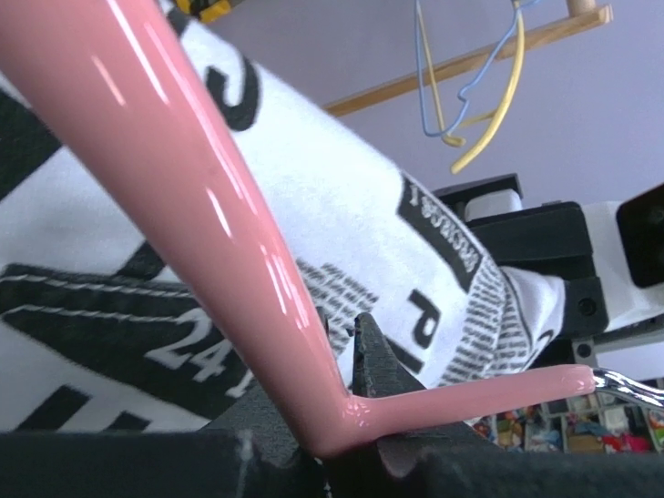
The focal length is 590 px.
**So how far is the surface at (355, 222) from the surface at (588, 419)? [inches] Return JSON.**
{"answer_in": 243}

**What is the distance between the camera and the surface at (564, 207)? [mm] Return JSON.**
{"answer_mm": 252}

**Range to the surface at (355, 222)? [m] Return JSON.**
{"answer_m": 0.16}

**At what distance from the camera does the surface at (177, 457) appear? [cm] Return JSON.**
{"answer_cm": 3}

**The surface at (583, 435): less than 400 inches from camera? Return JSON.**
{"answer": true}

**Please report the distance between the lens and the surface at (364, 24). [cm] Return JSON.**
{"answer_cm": 86}

